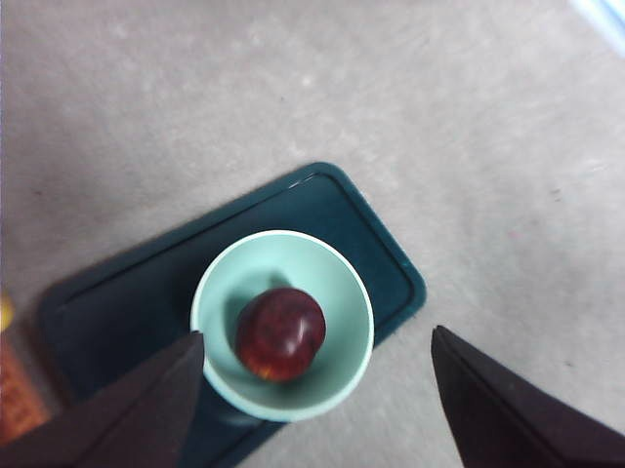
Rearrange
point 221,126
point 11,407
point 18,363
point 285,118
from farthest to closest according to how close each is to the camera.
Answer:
1. point 285,118
2. point 221,126
3. point 18,363
4. point 11,407

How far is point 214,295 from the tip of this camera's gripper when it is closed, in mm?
202

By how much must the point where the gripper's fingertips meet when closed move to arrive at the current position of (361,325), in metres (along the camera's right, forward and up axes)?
(0.029, 0.191, -0.035)

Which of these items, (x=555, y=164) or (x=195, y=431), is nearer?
(x=195, y=431)

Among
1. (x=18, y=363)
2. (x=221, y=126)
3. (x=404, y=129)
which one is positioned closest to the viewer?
(x=18, y=363)

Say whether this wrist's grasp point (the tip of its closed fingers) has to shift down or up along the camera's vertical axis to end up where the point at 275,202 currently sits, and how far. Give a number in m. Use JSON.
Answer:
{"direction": "up", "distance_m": 0.058}

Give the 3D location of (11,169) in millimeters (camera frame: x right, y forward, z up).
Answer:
(-226, 326, 48)

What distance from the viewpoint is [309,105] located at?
44.7 cm

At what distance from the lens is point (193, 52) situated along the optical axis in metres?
0.424

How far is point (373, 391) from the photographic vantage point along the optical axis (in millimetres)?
353

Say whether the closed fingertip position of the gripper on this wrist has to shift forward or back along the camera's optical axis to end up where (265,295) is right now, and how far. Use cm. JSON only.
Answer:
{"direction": "forward", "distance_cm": 17.8}

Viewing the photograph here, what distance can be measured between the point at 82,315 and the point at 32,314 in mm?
29

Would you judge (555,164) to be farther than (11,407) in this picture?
Yes

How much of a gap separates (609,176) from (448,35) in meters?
0.273

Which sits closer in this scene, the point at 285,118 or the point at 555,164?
the point at 285,118

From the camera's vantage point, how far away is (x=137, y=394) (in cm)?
8.8

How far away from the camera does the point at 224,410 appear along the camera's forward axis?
30.8cm

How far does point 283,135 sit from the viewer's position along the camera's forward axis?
1.383 ft

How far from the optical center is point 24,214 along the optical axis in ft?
1.036

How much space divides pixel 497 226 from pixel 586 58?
0.383 m

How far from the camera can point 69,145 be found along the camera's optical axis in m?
0.348

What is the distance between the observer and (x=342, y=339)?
322 mm

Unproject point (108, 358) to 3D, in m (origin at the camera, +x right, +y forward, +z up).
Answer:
(-0.139, 0.293, -0.082)

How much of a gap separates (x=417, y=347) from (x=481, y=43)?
0.428 m

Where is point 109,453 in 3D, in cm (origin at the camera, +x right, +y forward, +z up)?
(-3.7, 7.8, -3.9)

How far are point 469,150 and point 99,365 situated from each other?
0.415 m

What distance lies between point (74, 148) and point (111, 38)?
12.1 cm
